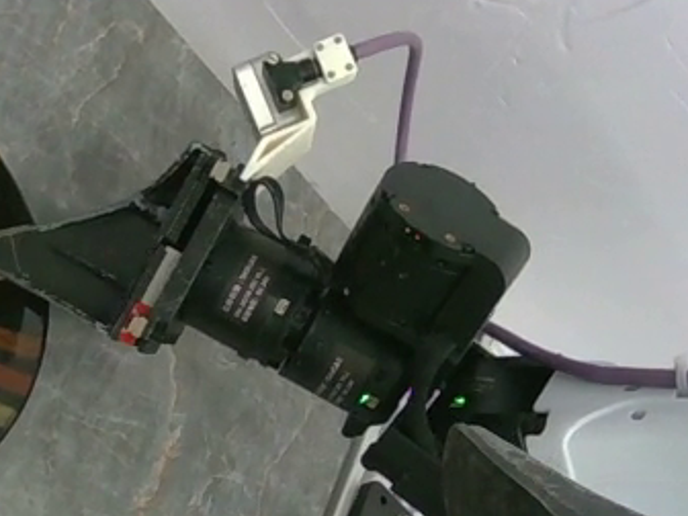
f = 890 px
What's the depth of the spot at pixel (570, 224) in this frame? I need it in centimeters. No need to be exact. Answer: Approx. 67cm.
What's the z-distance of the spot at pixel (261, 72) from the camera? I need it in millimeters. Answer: Approx. 425mm.
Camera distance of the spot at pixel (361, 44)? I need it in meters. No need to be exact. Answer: Approx. 0.63m.
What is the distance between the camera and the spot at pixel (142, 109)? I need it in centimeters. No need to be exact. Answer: Approx. 56cm.
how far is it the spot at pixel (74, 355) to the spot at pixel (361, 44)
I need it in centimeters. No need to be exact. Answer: Approx. 30cm.
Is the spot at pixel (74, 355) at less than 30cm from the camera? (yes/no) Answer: No.
